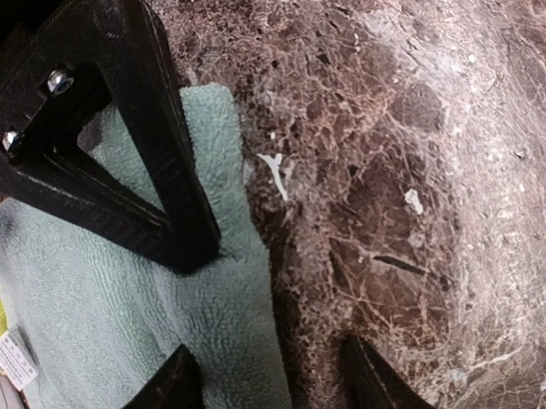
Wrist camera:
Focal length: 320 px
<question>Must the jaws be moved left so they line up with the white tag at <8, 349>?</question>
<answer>Yes.</answer>
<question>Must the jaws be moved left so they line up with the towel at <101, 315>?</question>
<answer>Yes.</answer>
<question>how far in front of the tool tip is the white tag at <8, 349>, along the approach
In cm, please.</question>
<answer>Counting only the direction the gripper points, the white tag at <8, 349> is ahead of the jaw tips by 1.0 cm.</answer>
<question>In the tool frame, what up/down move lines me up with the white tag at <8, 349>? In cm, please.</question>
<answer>In the end effector's frame, the vertical correction needed to align with the white tag at <8, 349> is 4.4 cm down.</answer>
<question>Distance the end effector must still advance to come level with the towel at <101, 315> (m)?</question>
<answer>Projected onto the approach axis, the distance from the fingertips to the towel at <101, 315> comes to 0.017 m.</answer>
